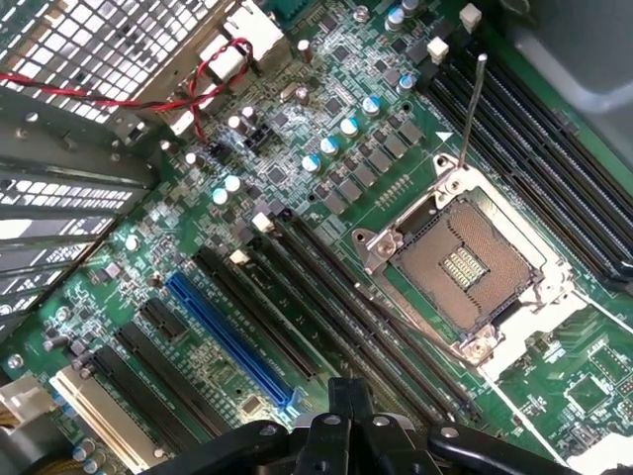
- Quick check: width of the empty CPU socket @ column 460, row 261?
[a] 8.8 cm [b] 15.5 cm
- [a]
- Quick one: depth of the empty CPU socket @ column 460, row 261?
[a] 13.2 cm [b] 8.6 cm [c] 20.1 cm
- [c]
